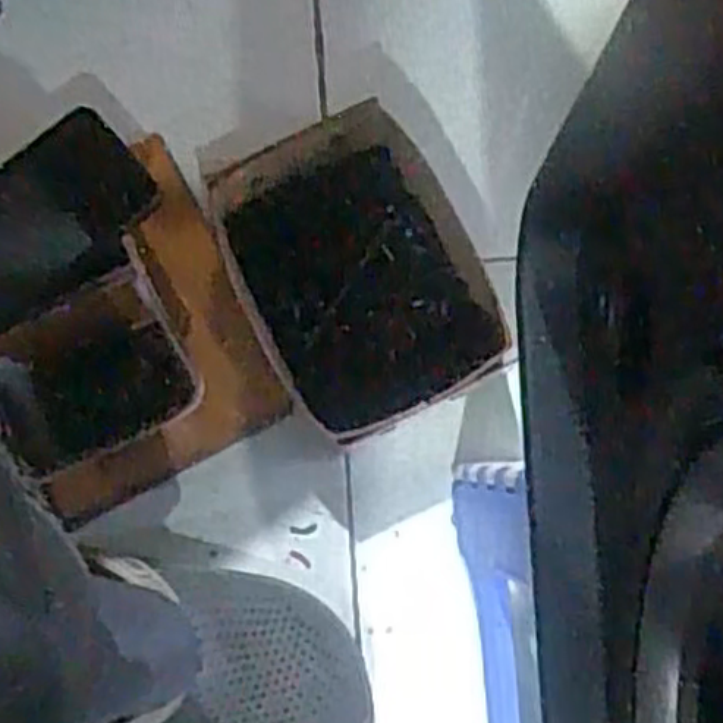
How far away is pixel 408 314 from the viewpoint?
0.68 m

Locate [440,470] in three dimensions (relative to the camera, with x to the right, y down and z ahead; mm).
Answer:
(49, 68, 663)

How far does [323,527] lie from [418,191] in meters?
0.22

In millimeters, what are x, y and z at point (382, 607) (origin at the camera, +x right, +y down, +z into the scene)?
(13, 151, 651)

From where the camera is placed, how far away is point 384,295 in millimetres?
677

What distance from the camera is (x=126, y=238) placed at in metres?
0.61

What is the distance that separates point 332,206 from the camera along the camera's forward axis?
0.67 m

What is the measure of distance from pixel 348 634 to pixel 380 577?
0.04 m

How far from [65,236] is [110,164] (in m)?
0.05

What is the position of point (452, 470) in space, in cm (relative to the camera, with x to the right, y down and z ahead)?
(5.6, 6.7, 66.2)

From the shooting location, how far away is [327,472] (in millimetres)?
666

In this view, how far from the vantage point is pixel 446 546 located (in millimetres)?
661

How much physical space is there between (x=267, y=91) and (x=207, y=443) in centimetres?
26.0

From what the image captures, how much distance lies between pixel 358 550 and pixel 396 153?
9.73 inches

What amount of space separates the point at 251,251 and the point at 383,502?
0.580 feet

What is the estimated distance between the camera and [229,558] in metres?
0.65

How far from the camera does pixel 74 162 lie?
0.61m

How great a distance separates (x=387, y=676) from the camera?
25.47 inches
